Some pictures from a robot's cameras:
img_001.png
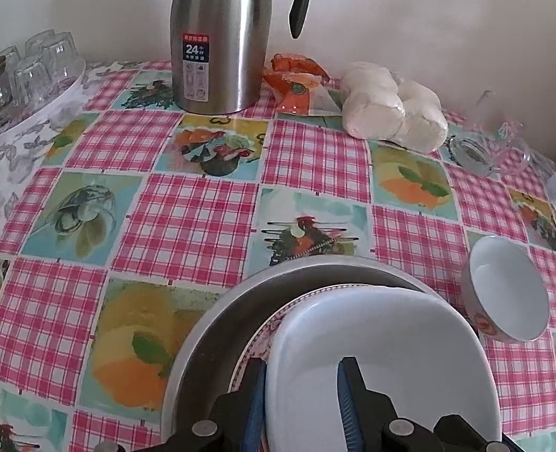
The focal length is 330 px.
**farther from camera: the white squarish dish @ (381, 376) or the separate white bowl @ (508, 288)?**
the separate white bowl

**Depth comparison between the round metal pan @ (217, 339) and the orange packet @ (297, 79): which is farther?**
the orange packet

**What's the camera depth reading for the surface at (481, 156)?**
approximately 416mm

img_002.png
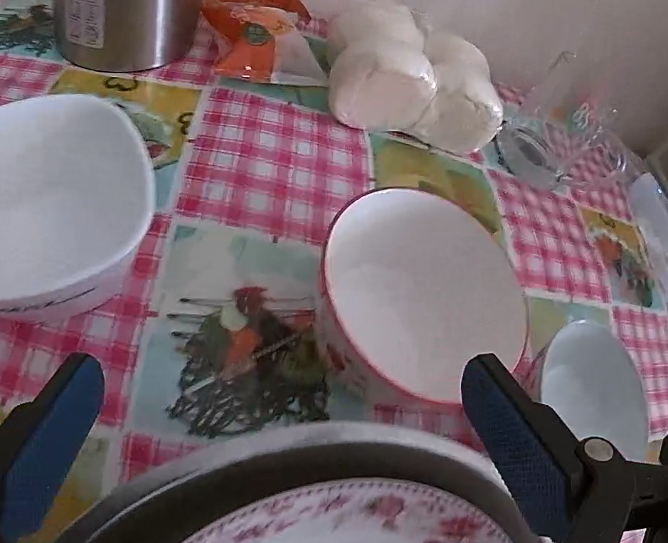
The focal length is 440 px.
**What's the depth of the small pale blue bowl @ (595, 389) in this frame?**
approximately 248mm

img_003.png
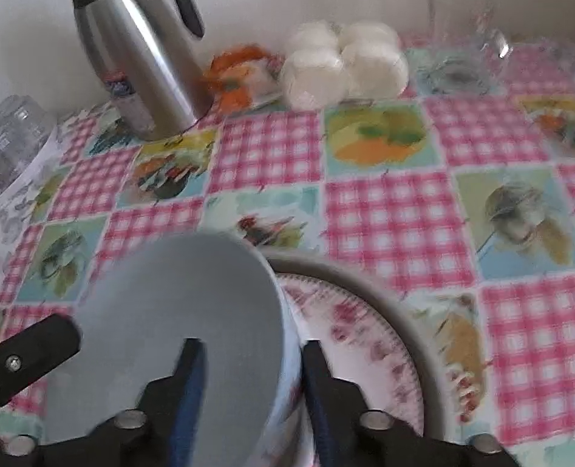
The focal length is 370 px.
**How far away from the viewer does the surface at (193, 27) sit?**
approximately 368mm

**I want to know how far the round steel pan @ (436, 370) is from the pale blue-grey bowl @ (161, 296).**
approximately 149mm

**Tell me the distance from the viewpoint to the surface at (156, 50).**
approximately 390mm

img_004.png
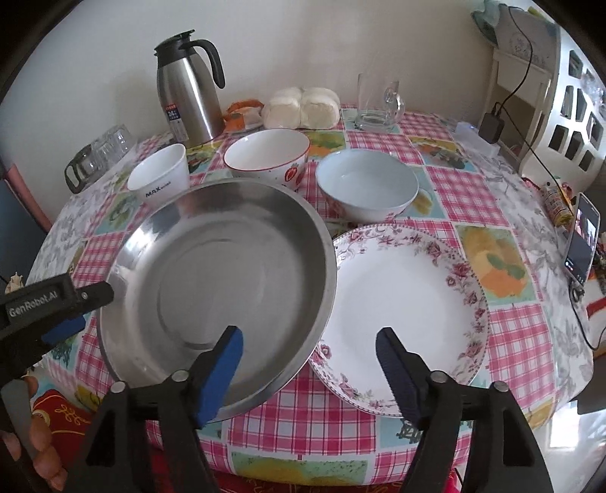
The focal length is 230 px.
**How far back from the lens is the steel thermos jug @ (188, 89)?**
approximately 320mm

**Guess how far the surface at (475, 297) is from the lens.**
approximately 183mm

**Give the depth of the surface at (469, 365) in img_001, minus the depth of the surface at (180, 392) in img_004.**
66mm

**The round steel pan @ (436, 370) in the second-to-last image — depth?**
approximately 184mm

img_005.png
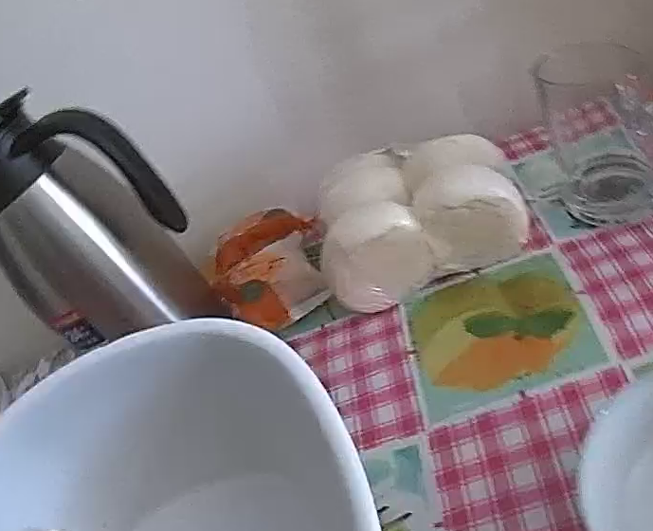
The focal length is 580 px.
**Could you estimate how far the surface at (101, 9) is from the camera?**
approximately 488mm

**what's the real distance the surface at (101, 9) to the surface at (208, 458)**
approximately 486mm

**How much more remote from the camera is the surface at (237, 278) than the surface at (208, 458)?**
approximately 319mm

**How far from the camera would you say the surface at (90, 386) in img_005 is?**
approximately 142mm

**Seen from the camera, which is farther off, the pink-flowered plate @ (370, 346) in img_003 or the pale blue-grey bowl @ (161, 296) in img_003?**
the pink-flowered plate

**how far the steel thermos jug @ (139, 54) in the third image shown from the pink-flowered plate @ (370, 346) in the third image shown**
approximately 396mm

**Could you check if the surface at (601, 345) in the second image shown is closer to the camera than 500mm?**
yes

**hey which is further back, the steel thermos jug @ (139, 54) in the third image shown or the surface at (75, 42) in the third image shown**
the surface at (75, 42) in the third image shown

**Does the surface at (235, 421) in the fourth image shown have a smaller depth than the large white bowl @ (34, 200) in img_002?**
yes

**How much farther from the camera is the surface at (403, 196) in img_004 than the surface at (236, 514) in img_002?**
110mm

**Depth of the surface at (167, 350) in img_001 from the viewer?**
approximately 231mm

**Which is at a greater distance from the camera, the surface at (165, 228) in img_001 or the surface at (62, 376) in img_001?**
the surface at (165, 228) in img_001

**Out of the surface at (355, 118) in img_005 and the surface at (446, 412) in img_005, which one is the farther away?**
the surface at (355, 118) in img_005

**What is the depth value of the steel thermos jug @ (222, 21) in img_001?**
approximately 319mm

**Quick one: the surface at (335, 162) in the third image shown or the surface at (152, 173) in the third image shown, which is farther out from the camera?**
the surface at (152, 173) in the third image shown

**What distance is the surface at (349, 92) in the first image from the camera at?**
approximately 404mm

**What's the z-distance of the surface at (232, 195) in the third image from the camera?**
approximately 374mm

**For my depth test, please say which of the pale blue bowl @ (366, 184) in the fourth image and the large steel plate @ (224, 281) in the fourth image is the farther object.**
the pale blue bowl

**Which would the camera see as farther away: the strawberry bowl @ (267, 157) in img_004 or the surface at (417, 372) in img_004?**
the strawberry bowl @ (267, 157) in img_004

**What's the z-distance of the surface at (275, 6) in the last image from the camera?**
approximately 505mm

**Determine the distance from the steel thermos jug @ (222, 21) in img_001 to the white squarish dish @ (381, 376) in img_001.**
approximately 379mm

